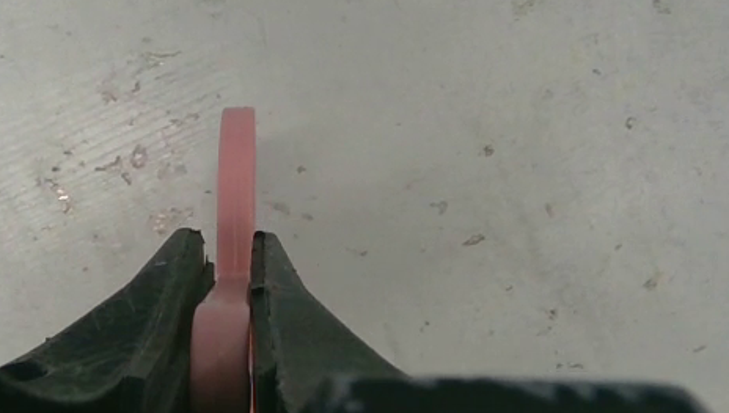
how far away is the surface at (7,198) from the camera in this shot
[millimetres] Digits only. 286
Could you estimate how far the surface at (435,52) is from the camera? [millimetres] Digits only. 341
Estimate the camera's range to the surface at (412,159). [millimetres] Digits only. 338
What's the depth of the surface at (685,54) in this frame? [millimetres] Digits only. 378
